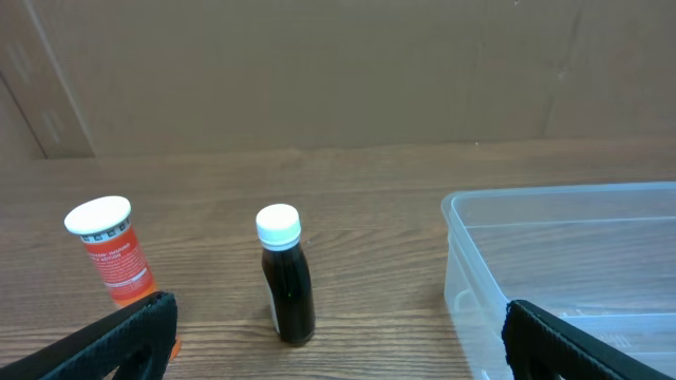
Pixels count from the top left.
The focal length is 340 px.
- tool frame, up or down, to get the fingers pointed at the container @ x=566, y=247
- down
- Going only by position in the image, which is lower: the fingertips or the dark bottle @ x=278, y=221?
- the fingertips
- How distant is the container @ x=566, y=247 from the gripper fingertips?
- approx. 29.6 centimeters
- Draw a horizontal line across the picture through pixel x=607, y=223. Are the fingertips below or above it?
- below
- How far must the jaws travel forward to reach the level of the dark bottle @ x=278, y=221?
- approx. 12.8 centimeters
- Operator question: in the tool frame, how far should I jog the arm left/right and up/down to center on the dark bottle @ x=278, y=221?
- 4.0 centimeters to the left, then 4.8 centimeters down
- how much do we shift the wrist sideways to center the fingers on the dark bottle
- 4.0 centimeters to the left
